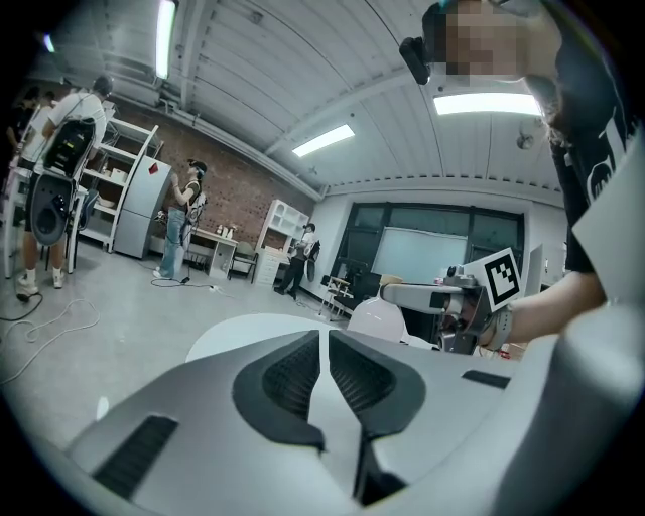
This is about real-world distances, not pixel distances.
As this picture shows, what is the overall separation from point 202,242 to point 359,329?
330.6 cm

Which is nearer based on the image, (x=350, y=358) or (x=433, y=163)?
(x=350, y=358)

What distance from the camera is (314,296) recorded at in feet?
11.335

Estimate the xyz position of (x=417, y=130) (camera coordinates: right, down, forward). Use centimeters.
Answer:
(124.9, -166.4, 143.6)

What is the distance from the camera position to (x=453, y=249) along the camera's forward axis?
211.3 centimetres

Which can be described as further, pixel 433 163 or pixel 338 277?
pixel 338 277

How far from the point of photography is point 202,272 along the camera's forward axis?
232.2 cm

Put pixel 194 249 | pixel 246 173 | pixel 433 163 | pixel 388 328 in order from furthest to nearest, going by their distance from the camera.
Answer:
pixel 246 173
pixel 194 249
pixel 433 163
pixel 388 328

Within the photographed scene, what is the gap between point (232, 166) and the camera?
258.6 centimetres

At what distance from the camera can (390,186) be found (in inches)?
106.62

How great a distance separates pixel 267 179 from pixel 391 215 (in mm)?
2903

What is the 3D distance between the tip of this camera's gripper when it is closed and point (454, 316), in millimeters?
161

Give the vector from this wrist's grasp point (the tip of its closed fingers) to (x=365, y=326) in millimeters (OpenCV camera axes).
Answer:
(52, 42, 86)

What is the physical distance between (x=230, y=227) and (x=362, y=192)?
294.4 cm

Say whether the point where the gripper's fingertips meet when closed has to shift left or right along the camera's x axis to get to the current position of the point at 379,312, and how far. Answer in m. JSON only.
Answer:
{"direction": "right", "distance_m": 0.069}

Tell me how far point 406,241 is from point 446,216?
2.977 feet

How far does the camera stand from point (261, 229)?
3.352 meters

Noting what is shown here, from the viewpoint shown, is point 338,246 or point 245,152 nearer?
point 245,152

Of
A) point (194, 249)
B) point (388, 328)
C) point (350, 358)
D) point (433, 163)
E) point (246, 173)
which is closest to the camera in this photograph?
point (350, 358)

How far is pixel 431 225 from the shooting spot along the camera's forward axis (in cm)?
245.4

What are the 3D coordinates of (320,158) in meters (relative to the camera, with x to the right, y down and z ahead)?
(-0.022, -2.024, 2.779)

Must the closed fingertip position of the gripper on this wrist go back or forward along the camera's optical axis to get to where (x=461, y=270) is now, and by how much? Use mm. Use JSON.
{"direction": "forward", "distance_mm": 63}

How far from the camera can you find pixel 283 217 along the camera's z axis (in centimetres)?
338.1

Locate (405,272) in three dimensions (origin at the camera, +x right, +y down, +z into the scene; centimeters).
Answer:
(154.2, 27.9, 258.8)

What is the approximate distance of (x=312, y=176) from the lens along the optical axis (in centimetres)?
362.8

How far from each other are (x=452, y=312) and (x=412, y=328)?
7.5 centimetres

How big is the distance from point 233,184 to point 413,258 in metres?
3.842
